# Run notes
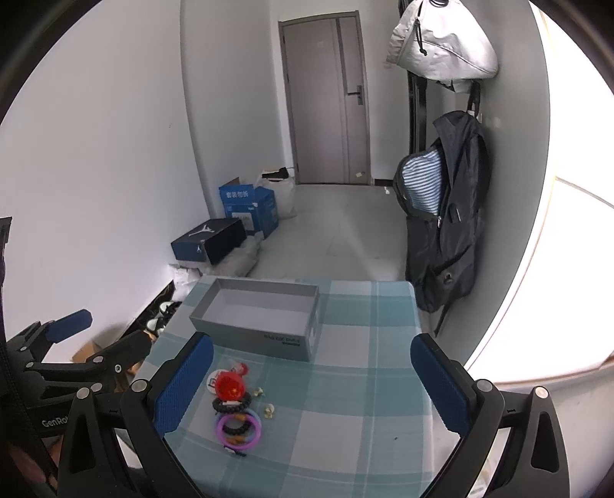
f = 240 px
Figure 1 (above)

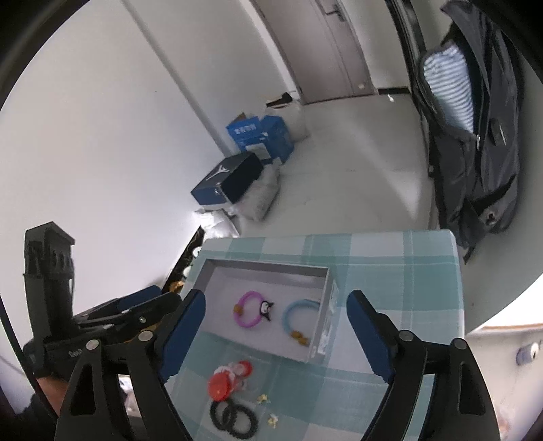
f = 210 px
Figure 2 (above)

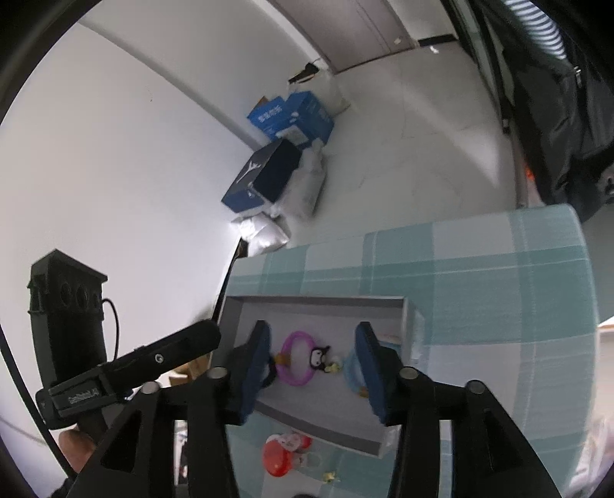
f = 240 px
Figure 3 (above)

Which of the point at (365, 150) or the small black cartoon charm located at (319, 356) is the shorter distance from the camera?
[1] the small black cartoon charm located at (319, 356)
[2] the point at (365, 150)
1
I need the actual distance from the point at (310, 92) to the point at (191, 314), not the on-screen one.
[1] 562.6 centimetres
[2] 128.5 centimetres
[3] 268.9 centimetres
2
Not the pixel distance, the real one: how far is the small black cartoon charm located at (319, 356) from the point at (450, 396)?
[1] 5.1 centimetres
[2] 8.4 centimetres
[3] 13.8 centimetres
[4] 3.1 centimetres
3
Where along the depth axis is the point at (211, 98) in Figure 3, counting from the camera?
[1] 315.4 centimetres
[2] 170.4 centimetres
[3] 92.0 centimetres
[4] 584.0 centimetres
3
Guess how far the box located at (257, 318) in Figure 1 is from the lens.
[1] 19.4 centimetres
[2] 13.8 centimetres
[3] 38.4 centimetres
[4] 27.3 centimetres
3
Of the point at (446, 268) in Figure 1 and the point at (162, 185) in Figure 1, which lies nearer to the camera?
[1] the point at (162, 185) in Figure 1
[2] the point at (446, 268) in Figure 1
2
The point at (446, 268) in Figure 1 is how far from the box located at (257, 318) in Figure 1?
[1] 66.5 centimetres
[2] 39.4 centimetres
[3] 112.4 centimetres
2
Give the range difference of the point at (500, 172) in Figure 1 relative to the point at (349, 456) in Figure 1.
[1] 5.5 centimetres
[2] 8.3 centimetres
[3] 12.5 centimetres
3
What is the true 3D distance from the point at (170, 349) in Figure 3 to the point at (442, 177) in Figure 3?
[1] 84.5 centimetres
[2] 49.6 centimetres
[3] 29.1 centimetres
1
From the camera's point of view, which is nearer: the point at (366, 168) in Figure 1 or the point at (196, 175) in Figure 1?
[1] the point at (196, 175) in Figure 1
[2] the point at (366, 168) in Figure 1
1
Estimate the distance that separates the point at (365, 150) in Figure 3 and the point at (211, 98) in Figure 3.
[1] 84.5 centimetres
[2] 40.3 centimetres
1
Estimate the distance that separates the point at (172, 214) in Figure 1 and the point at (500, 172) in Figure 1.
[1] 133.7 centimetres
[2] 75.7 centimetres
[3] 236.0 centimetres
1
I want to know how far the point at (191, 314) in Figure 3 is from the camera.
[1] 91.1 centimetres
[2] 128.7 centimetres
1
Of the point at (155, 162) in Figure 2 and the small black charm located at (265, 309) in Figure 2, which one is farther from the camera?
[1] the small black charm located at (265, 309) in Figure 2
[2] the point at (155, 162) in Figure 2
2
